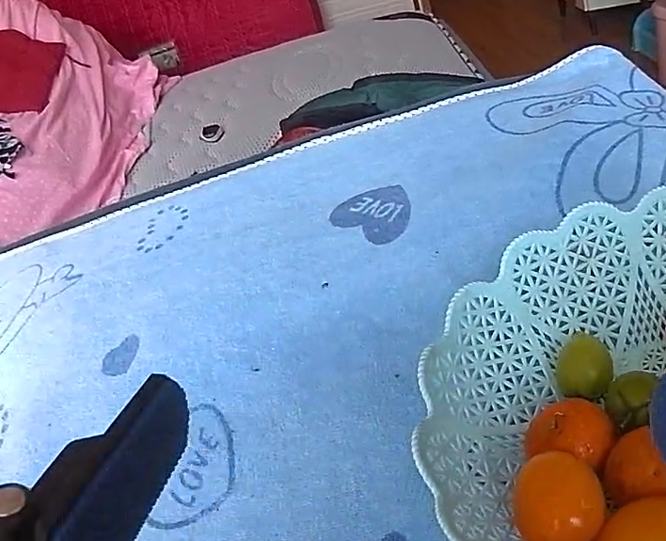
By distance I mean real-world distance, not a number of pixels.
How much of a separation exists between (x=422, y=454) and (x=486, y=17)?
3.416m

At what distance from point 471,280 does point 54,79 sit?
175.5cm

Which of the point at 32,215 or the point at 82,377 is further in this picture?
the point at 32,215

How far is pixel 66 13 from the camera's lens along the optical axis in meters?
2.832

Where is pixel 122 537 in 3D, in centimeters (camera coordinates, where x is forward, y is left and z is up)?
(8.8, 3.7, -4.6)

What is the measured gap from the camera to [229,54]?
9.700ft

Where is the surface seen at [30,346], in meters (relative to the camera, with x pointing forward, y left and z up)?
(0.434, 0.253, -0.068)

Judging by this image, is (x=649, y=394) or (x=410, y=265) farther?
(x=410, y=265)

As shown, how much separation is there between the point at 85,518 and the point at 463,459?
18.2cm

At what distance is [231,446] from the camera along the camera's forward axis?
314 millimetres

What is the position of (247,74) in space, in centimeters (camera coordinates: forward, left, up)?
(203.0, 32.6, 70.7)

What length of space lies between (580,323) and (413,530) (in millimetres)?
134

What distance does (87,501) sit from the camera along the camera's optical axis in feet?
0.259

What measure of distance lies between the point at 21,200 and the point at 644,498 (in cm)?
131.9

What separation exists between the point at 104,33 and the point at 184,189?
9.314 feet

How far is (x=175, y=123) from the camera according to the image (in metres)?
1.831

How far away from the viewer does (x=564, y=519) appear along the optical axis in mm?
181

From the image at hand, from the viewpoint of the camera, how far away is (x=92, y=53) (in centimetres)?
190.1

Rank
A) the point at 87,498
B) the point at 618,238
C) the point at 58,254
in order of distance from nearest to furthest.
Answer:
the point at 87,498
the point at 618,238
the point at 58,254

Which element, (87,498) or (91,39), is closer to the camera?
(87,498)

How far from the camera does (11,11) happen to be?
1.809 m

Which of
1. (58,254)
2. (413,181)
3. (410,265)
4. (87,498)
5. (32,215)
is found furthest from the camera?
(32,215)

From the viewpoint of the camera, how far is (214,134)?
1.582 m
